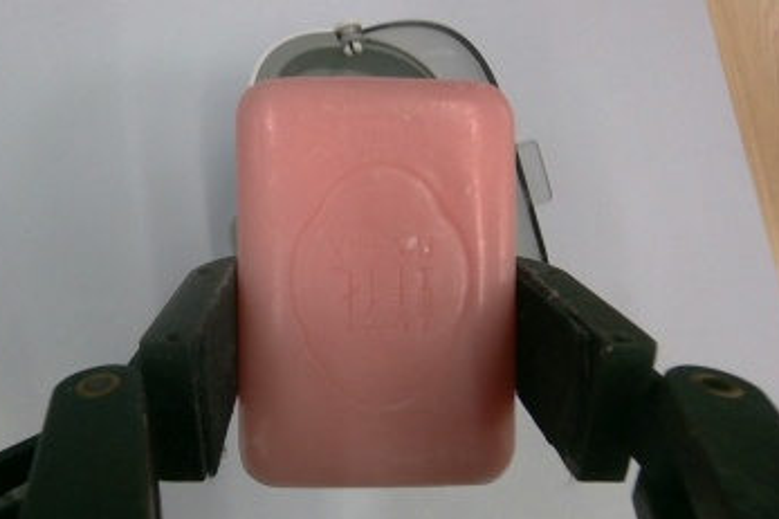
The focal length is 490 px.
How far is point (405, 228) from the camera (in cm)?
8.6
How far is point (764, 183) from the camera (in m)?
0.27
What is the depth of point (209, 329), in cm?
7.4
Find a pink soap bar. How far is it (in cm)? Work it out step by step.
Location: (378, 180)
Opposite edges: (377, 79), (377, 484)
Span in pixels = 484 − 79 = 405 px
Actual span ≈ 7.3 cm
Distance = focal length × actual span / span in pixels = 490 × 7.3 / 405 = 8.8 cm
